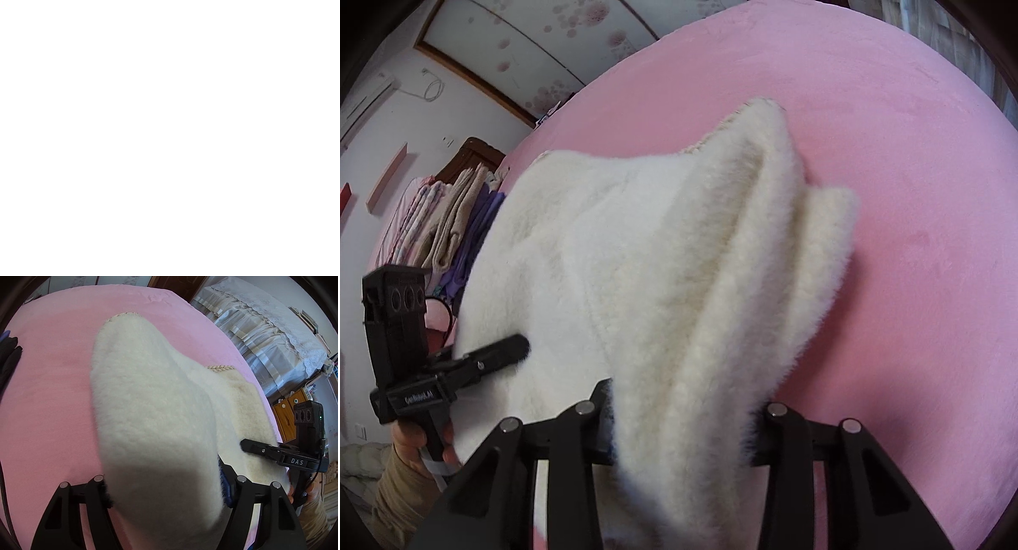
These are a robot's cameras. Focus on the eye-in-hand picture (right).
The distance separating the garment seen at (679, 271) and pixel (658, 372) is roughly 35 millimetres.
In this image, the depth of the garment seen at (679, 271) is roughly 91 millimetres.
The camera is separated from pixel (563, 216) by 184 millimetres.
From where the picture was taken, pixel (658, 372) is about 79 millimetres away.
